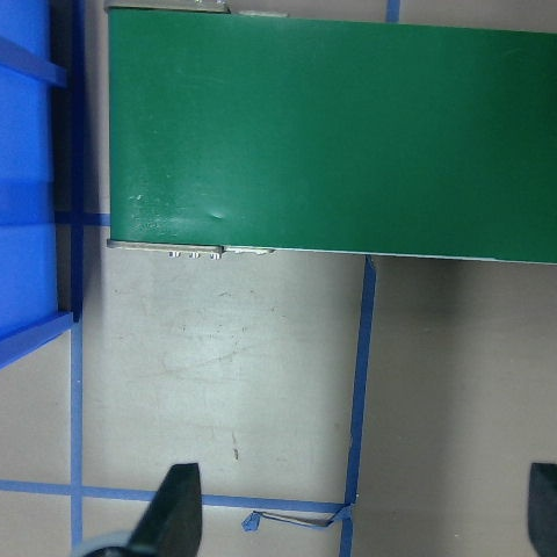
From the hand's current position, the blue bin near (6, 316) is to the left.
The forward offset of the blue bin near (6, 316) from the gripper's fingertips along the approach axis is 8.1in.
